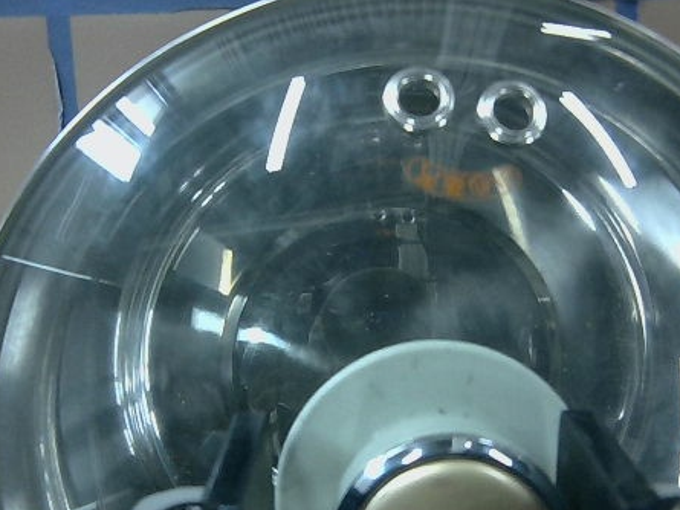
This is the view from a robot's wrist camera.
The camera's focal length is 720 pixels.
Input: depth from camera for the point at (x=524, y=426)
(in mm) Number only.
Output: 145
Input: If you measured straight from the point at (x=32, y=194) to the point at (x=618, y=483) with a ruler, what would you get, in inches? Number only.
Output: 5.7
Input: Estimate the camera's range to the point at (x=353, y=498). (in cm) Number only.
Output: 12.8
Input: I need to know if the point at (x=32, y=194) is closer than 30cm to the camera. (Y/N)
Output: Y
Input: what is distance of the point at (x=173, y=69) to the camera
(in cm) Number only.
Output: 17.6
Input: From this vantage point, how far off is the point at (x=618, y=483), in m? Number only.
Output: 0.119
